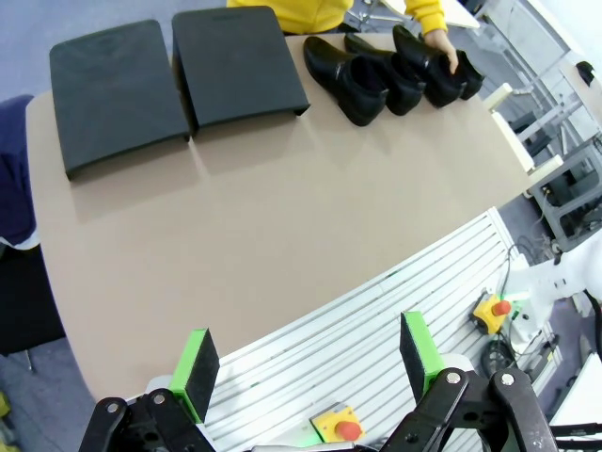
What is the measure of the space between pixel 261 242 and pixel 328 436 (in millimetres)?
373

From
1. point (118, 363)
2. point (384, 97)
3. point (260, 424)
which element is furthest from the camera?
point (384, 97)

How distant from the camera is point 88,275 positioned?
446 mm

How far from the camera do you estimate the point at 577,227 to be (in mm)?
1982

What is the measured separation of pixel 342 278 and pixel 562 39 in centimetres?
365.7

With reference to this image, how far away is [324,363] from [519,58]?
3.905m

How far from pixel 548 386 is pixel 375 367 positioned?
1.983 meters

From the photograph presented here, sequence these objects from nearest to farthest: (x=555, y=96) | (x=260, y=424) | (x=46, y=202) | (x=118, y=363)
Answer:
1. (x=118, y=363)
2. (x=46, y=202)
3. (x=260, y=424)
4. (x=555, y=96)

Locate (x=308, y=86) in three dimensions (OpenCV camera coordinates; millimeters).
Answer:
(7, -321, 713)

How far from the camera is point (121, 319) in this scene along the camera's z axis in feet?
1.454

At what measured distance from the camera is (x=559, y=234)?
2021 mm

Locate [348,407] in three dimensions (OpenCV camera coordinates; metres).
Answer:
(0.082, 0.334, 0.589)

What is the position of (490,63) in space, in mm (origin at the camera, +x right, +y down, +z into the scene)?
(1870, -1688, 2808)

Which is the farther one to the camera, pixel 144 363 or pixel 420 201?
pixel 420 201

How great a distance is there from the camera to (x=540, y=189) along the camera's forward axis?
6.740 ft

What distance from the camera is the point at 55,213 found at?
0.455 m

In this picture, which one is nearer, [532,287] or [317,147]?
[317,147]

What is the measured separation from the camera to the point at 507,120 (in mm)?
2441

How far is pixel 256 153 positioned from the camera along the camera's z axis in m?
0.611

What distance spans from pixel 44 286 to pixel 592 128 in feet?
14.128

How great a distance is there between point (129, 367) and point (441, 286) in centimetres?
71.5

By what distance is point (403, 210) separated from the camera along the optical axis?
2.213ft

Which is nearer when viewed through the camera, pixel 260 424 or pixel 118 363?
pixel 118 363
